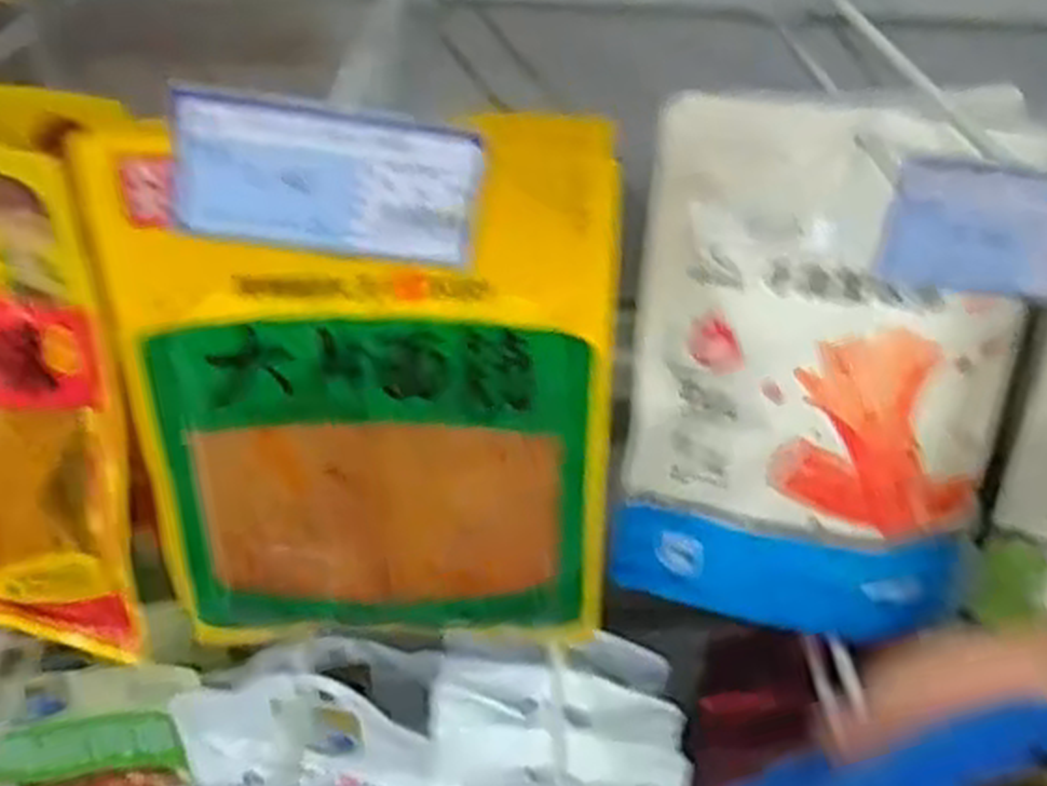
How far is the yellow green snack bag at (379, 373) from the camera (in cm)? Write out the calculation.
Opposite edges: (73, 188), (624, 188)
Real size ≈ 22.7 cm
Size in pixels = 624 − 73 = 551 px
Focal length ≈ 1110 px
Depth = focal length × real size / size in pixels = 1110 × 22.7 / 551 = 45.7 cm
